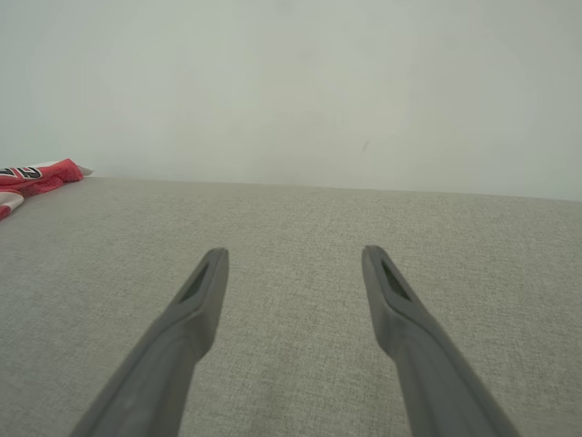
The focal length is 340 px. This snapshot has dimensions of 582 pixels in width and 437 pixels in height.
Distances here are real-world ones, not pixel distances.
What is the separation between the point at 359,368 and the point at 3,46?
0.832 m

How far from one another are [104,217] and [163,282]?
154 millimetres

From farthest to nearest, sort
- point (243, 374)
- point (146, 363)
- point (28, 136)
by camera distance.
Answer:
point (28, 136) → point (243, 374) → point (146, 363)

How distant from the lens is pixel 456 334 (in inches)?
6.59

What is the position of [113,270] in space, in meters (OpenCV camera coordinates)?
(-0.136, 0.040, 0.255)

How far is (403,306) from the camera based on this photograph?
0.080 metres

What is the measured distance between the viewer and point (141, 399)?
0.061 metres

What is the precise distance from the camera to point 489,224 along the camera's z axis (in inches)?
10.36

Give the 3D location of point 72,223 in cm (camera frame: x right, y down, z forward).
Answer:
(-22.1, 0.6, 34.1)

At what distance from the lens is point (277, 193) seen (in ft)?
1.230

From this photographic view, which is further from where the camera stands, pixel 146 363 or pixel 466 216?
pixel 466 216

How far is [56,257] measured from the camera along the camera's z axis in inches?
11.12

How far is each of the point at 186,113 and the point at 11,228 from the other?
1.013 ft

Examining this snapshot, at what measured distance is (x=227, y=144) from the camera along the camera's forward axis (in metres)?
0.569

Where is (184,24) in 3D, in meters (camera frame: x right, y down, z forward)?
(-0.153, -0.279, 0.503)

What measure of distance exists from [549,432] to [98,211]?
0.406m

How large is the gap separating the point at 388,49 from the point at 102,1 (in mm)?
435

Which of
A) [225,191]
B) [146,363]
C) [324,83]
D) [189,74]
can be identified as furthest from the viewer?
[189,74]

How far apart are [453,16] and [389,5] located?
0.076 meters

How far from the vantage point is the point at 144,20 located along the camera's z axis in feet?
1.707

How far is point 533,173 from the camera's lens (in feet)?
1.409

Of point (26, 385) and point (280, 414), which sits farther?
point (26, 385)

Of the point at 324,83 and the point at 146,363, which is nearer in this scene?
the point at 146,363
